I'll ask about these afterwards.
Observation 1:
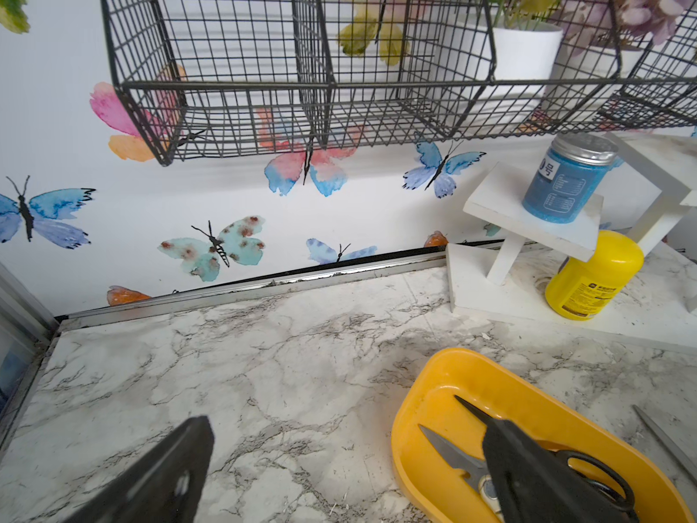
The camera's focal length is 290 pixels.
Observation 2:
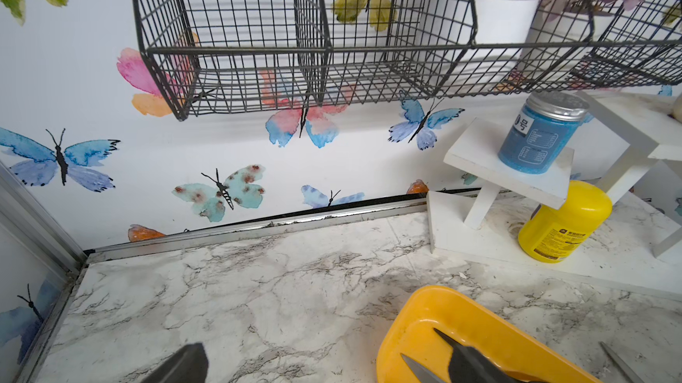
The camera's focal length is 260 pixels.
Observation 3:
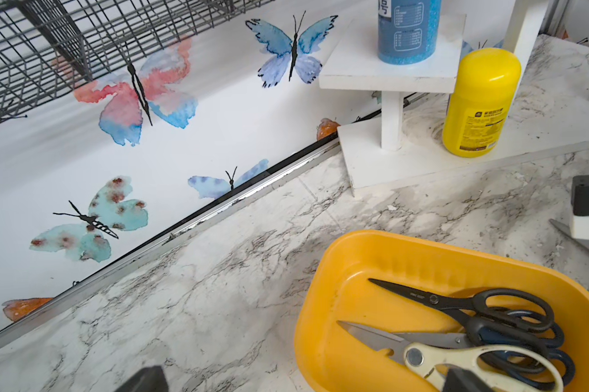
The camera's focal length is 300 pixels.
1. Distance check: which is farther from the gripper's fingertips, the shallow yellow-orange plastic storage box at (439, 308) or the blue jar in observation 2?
blue jar
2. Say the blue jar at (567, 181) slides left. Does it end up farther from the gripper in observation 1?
No.
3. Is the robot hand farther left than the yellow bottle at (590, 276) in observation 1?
Yes.
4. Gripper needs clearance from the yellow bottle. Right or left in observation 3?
left
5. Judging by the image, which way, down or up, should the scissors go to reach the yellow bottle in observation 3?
up
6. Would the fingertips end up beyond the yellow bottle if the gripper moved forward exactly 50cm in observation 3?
Yes.
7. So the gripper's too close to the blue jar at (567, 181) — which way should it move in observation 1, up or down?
down
